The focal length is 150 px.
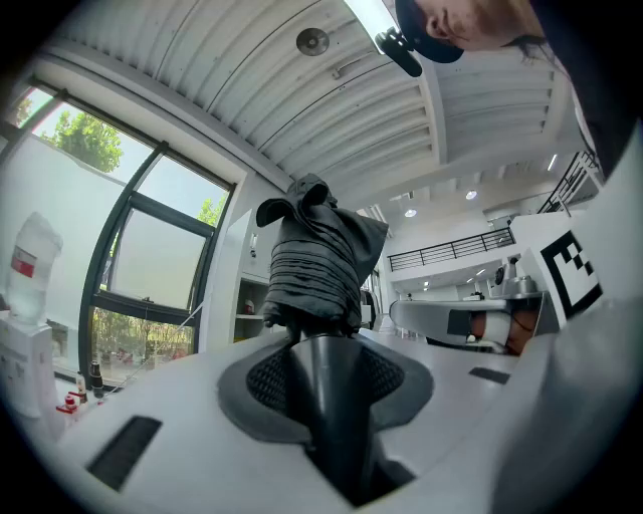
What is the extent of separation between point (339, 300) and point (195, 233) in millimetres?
1684

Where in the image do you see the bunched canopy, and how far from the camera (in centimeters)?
[322, 260], 9.8 centimeters

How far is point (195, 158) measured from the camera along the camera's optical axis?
3.819ft

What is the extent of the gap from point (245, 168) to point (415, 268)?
687.6 centimetres

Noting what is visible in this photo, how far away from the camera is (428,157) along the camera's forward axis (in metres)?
1.421

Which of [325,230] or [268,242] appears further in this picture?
[268,242]

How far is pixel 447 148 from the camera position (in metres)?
1.112

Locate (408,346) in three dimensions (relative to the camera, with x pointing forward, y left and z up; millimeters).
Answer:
(71, -48, -51)

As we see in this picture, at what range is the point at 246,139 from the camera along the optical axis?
134.2 centimetres

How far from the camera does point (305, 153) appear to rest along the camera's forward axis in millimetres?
1574

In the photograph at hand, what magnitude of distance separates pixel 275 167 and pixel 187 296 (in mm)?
1732

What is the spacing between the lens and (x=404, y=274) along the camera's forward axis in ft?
20.467

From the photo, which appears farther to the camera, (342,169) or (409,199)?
(409,199)

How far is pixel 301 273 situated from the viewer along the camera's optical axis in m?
0.095

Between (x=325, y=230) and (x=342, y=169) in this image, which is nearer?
(x=325, y=230)

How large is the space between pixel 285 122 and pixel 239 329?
6.467 feet

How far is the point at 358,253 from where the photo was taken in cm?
11.4

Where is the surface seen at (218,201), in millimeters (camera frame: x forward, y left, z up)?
(1455, 1162, 623)
